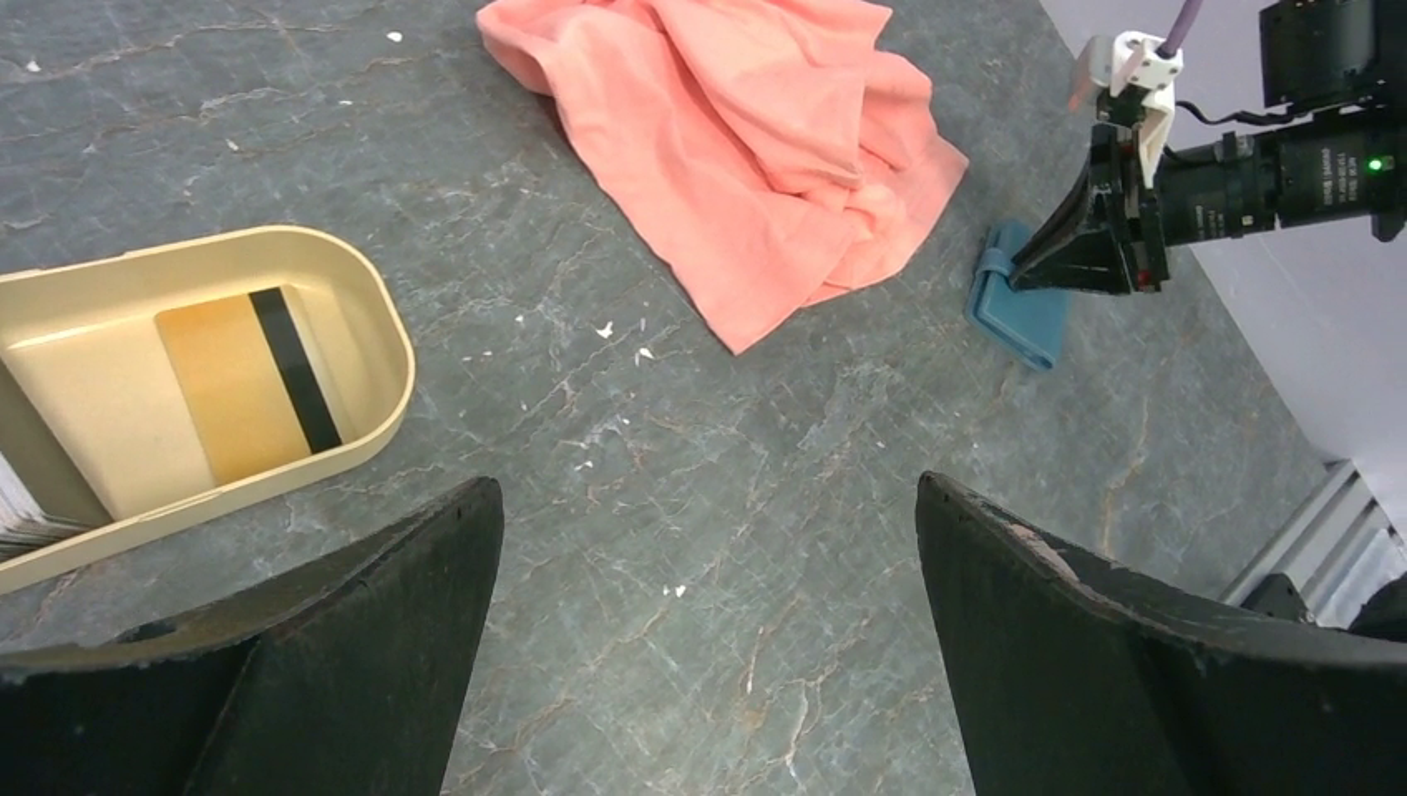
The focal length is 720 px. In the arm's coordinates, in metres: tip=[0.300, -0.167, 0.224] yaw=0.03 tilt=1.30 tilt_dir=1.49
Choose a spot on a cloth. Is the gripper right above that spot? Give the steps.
Cloth: at (749, 125)
Going straight down, the gripper lands at: (527, 606)
Offset right in the picture ≈ 0.094 m
Offset up in the picture ≈ 0.273 m
Picture right, in the arm's axes = (cos(yaw), sin(yaw)) = (cos(0.03), sin(0.03)) = (1.000, 0.030)
Picture up, in the arm's axes = (-sin(yaw), cos(yaw)) = (-0.030, 1.000)
Move = offset right * picture right + offset up * picture up = 0.094 * (1.000, 0.030) + 0.273 * (-0.030, 1.000) = (0.086, 0.276) m
Target = tip + move = (0.300, -0.167) + (0.086, 0.276) = (0.386, 0.109) m
Distance to move = sqrt(0.086^2 + 0.276^2) = 0.289 m
Lined up (within 0.02 m)? 0.289 >= 0.02, so no
